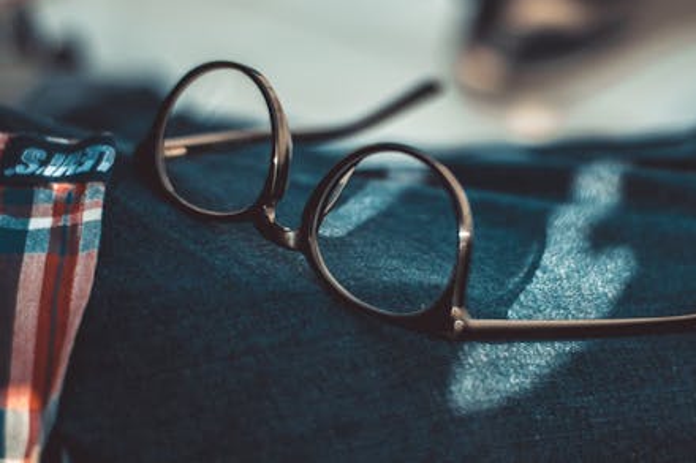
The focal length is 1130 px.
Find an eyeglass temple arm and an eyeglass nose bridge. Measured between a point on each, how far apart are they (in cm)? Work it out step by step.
Eyeglass temple arm: pixel (627, 323), depth ≈ 30.0 cm
Eyeglass nose bridge: pixel (279, 231), depth ≈ 29.3 cm
Gap in the image plane ≈ 9.5 cm
Depth gap = 30.0 − 29.3 = 0.7 cm
Total distance = √(gap in the image plane² + depth gap²) = √(9.5² + 0.7²) = 9.5 cm
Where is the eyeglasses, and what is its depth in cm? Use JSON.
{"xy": [347, 218], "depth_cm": 32.6}
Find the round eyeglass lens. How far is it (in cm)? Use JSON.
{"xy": [389, 233], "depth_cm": 32.9}
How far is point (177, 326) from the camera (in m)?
0.278
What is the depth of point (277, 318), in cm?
28.3
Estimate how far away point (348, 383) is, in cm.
27.6
